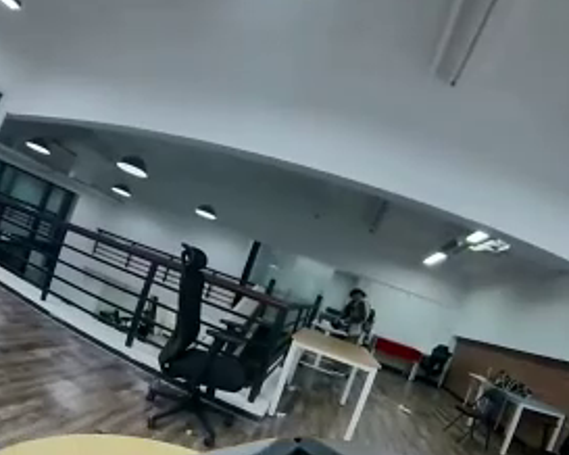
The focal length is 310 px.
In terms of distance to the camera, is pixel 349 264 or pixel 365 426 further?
pixel 349 264

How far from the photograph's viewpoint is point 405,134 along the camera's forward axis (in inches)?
104.72

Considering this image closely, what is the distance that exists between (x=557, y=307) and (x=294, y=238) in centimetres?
448.3

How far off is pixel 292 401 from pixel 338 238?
10.592 ft

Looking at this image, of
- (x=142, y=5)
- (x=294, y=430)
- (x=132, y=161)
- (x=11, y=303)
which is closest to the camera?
(x=294, y=430)

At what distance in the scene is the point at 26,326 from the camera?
2293 millimetres

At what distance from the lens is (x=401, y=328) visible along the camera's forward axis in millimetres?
5439

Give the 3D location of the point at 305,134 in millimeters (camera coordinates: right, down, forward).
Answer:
(180, -826, 2799)

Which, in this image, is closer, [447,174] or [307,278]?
[447,174]

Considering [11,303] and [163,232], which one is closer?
[11,303]

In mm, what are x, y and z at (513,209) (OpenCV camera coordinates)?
(1969, -216, 2384)

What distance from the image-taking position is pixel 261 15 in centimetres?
300.8

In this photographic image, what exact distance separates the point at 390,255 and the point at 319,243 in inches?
51.97

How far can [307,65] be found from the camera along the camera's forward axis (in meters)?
2.899

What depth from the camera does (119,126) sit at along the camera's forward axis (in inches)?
126.77

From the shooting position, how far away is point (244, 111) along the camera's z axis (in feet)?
9.655

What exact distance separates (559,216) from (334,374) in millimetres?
3885

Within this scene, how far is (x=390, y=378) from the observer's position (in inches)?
226.21

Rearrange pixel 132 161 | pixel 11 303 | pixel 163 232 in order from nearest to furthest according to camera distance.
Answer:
pixel 11 303, pixel 132 161, pixel 163 232

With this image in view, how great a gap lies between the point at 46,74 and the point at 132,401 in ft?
14.166

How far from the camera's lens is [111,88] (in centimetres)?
331.8

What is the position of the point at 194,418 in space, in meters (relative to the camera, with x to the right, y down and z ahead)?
(-0.651, 1.326, 1.924)

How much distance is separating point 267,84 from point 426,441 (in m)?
4.075
